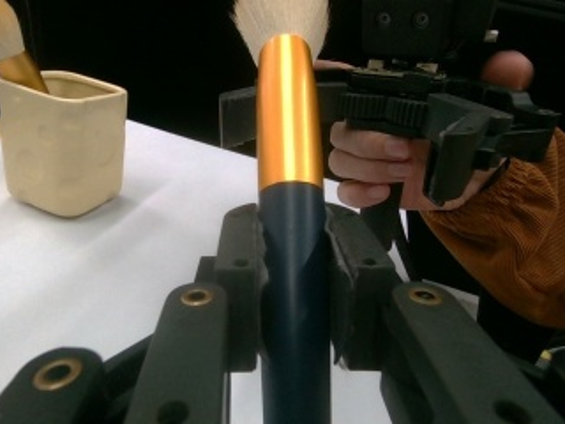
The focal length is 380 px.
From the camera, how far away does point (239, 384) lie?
22.8cm

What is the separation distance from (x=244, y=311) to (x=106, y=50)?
3.696ft

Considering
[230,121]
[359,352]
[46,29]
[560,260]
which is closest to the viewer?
[359,352]

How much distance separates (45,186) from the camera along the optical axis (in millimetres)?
308

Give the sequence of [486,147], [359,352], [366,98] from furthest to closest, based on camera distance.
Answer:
[366,98] → [486,147] → [359,352]

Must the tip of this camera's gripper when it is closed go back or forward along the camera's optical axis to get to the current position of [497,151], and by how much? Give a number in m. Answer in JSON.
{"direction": "forward", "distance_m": 0.035}

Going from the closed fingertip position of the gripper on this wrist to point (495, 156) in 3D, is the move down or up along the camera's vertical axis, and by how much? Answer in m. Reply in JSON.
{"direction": "up", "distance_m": 0.028}

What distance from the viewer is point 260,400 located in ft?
0.732

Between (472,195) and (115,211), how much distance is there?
0.304 m

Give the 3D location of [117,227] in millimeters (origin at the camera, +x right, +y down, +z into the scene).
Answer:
(-151, 14, 338)

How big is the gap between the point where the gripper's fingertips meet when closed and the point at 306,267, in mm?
35

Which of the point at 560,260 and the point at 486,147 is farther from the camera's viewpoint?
the point at 560,260

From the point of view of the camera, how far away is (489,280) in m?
0.294

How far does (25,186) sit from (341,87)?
0.279 metres

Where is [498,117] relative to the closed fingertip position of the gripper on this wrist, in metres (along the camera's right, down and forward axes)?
(0.077, -0.042, 0.030)

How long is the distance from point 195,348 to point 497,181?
0.865ft

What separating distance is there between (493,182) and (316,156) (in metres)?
0.216

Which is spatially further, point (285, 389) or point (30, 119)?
point (30, 119)

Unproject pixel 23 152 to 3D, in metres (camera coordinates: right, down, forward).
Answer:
(-0.213, -0.049, 0.298)

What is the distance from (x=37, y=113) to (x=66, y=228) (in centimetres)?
9.7

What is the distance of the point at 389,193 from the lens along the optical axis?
0.239 metres

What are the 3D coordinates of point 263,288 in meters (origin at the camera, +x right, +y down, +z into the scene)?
(-0.004, 0.016, 0.079)

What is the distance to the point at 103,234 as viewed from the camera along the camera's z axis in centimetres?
32.4

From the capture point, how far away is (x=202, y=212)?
15.67 inches

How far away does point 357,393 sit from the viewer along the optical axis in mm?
248

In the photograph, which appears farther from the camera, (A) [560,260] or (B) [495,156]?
(A) [560,260]

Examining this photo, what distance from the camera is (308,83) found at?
0.097 m
